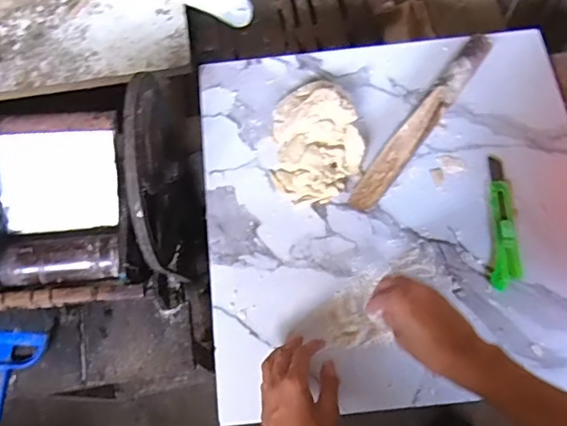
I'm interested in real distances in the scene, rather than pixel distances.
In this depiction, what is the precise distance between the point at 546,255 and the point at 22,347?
78.5 cm

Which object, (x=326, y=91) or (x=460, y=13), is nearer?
(x=326, y=91)

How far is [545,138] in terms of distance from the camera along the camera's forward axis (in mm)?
721

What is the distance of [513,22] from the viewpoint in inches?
46.73

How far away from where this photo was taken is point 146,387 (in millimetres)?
1229

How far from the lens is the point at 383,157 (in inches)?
26.97

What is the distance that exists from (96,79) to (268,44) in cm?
43.5

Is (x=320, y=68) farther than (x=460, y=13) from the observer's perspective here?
No

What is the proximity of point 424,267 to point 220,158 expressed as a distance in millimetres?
301

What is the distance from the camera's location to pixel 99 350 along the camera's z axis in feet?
2.74

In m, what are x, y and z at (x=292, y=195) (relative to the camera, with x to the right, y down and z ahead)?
(0.012, -0.022, 0.684)

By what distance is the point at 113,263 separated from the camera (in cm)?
64.9

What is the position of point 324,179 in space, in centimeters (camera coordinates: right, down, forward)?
(5.3, -4.3, 67.3)

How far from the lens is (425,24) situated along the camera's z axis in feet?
4.06

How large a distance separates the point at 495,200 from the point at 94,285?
521 millimetres

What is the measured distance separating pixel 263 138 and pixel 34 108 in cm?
54.1

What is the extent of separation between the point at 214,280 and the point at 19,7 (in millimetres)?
823

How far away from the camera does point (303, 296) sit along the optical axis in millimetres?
638

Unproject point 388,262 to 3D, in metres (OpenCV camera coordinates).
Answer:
(0.131, 0.062, 0.650)

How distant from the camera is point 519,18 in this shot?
1169mm

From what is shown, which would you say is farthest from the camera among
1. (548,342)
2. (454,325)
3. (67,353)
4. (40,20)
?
(40,20)

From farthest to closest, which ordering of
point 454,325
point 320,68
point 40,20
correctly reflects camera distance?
point 40,20 → point 320,68 → point 454,325

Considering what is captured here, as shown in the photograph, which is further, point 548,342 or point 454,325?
point 548,342
